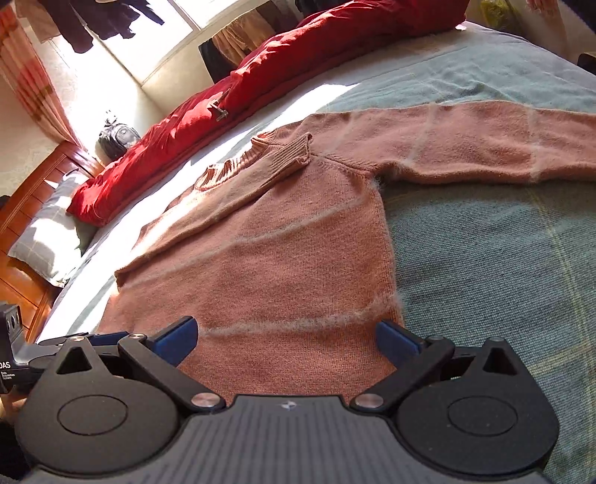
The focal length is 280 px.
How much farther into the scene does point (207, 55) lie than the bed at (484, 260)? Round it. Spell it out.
one hundred twenty-nine centimetres
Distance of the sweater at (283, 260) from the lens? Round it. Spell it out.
twenty-three centimetres
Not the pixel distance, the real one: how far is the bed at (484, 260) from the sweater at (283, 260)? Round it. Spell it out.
fifteen centimetres
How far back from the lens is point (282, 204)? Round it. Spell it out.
twenty-seven centimetres
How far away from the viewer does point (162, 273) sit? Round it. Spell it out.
thirty-four centimetres
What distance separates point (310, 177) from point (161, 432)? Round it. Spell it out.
twenty-six centimetres
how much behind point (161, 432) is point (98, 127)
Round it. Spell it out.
one hundred fifty-six centimetres
